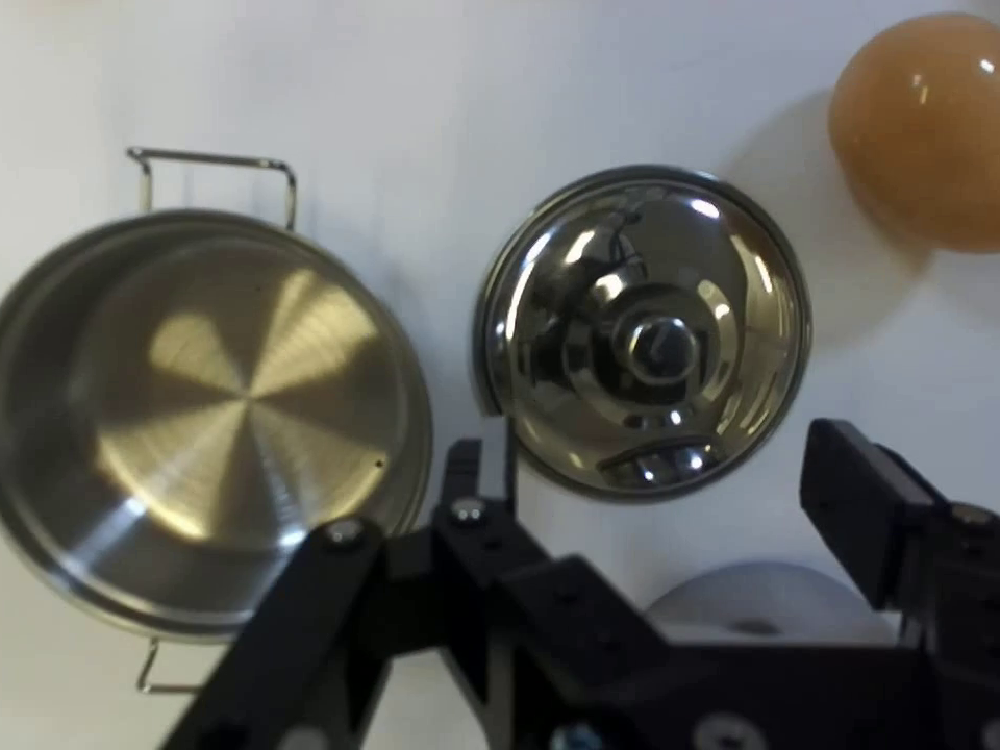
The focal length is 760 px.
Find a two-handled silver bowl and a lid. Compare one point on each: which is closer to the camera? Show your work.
Two-handled silver bowl: pixel (216, 395), depth ≈ 19.3 cm
Lid: pixel (643, 332), depth ≈ 17.3 cm
Comparison: 17.3 < 19.3
Answer: lid
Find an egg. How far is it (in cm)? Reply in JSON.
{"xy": [955, 135], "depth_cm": 16.7}
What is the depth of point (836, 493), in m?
0.156
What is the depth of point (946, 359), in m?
0.214
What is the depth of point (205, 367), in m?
0.191
